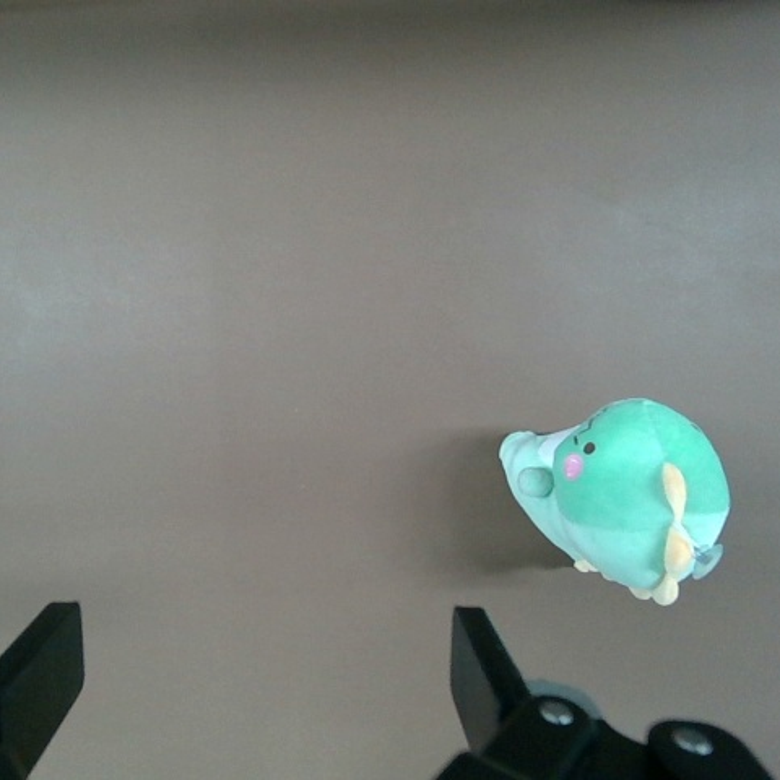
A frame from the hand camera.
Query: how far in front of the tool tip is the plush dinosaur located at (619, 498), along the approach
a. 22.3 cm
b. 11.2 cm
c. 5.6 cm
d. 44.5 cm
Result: a
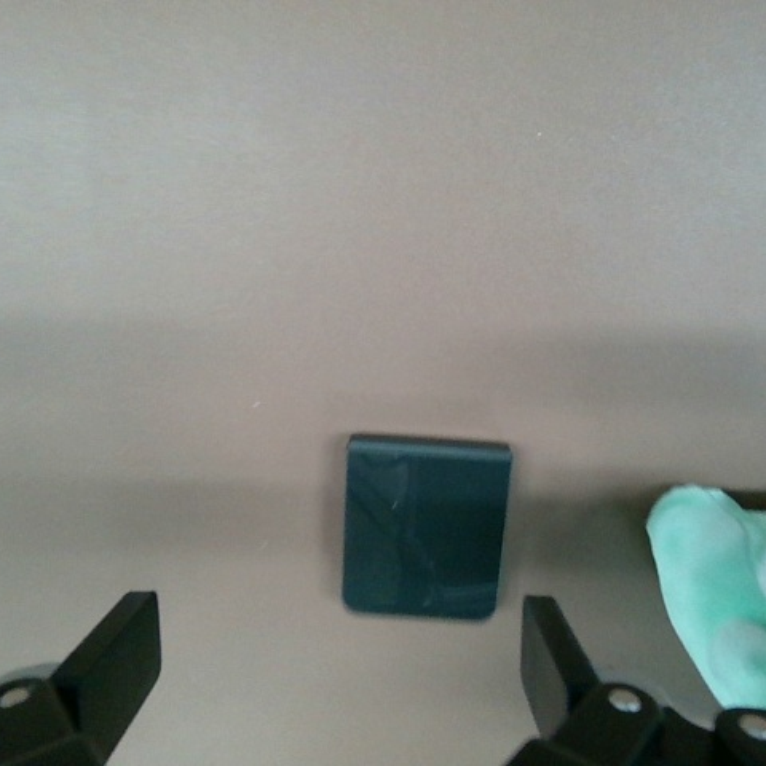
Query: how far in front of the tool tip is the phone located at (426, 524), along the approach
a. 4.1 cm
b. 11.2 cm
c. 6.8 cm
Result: b
